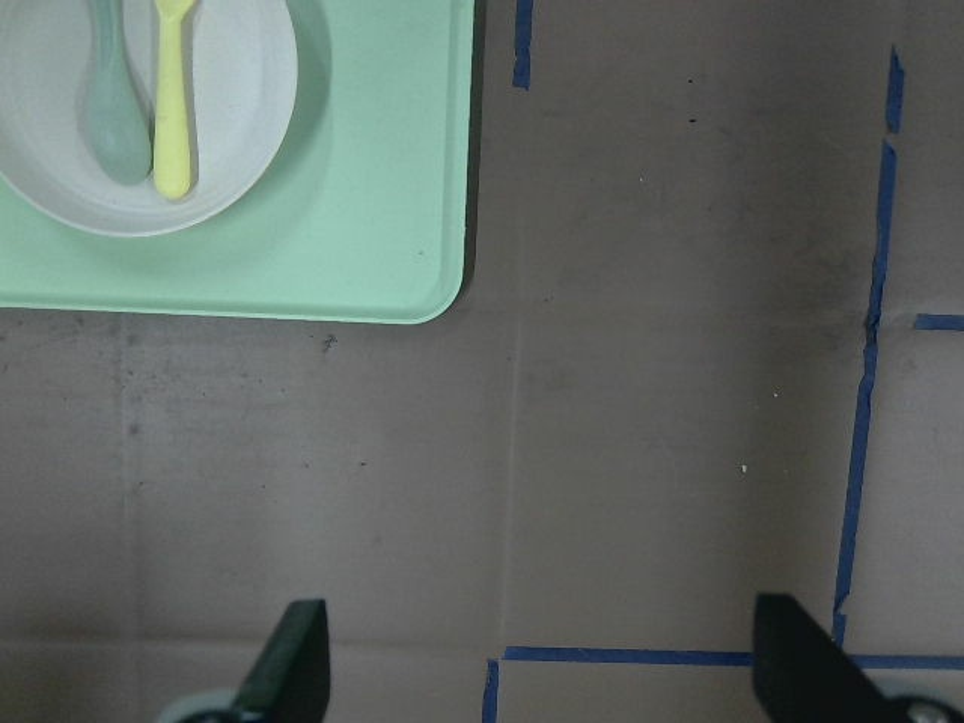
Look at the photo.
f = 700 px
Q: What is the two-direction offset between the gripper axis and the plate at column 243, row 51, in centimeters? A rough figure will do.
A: 16 centimeters left; 22 centimeters up.
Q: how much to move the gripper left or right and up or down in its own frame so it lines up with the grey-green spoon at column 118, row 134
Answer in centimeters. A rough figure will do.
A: 24 centimeters left; 17 centimeters up.
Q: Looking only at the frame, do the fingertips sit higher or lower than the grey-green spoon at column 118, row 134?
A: Lower.
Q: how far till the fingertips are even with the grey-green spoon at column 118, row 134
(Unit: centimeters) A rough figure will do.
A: Approx. 28 centimeters.
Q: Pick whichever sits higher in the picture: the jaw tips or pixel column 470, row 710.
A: The jaw tips.
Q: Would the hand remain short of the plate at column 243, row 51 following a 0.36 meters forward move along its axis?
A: No.
